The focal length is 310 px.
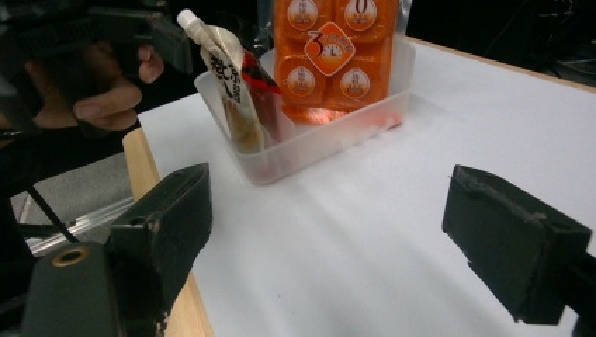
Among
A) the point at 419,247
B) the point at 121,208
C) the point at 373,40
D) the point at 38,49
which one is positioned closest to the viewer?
the point at 38,49

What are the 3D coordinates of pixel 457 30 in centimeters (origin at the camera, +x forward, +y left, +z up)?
(134.1, -70.8, 61.0)

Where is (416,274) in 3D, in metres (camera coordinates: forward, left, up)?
(0.236, -0.092, -0.083)

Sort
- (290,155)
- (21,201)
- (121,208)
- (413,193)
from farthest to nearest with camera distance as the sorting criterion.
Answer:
(21,201) → (121,208) → (290,155) → (413,193)

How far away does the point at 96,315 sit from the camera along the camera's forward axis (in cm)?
4.5

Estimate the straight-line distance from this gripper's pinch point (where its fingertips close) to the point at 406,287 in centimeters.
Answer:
16.2

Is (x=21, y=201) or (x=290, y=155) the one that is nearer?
(x=290, y=155)

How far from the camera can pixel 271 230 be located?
290 mm

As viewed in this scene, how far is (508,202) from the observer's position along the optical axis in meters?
0.070

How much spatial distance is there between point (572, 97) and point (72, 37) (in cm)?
51.8

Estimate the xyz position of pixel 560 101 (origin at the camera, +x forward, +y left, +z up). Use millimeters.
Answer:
(370, -320, 81)

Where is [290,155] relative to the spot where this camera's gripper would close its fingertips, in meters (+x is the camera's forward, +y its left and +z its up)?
(0.211, 0.016, 0.020)

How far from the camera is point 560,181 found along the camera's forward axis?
0.918 ft

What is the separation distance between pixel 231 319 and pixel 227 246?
0.069 meters

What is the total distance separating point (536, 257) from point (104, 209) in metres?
1.552

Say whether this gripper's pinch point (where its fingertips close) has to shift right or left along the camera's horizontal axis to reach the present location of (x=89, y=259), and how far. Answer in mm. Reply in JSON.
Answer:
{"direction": "left", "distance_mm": 47}

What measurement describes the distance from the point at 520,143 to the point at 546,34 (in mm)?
1552

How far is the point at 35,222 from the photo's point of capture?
130.1 cm

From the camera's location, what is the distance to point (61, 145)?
4.185 feet

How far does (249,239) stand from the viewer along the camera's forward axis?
0.288 m

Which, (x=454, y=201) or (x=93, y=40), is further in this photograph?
(x=93, y=40)

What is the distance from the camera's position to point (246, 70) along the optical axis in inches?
12.03

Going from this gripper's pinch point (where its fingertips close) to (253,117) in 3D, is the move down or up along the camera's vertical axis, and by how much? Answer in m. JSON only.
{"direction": "up", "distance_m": 0.053}

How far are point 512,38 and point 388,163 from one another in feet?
4.663

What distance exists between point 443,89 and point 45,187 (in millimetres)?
1789

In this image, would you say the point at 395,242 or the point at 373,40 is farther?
the point at 373,40

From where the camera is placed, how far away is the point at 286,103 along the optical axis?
0.408 m
